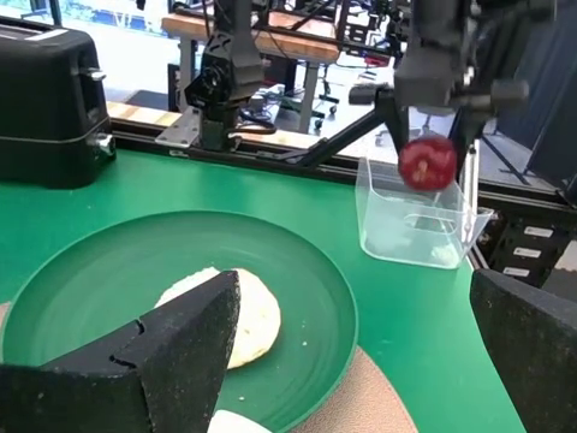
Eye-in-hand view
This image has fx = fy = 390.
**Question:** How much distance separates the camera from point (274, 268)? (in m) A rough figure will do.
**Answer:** around 0.39 m

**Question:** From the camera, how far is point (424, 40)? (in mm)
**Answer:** around 358 mm

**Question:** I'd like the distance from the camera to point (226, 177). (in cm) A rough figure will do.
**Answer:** around 57 cm

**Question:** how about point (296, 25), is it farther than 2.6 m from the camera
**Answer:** no

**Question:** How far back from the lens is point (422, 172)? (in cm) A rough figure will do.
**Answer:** around 43 cm

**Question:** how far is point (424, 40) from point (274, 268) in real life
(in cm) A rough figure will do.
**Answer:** around 26 cm

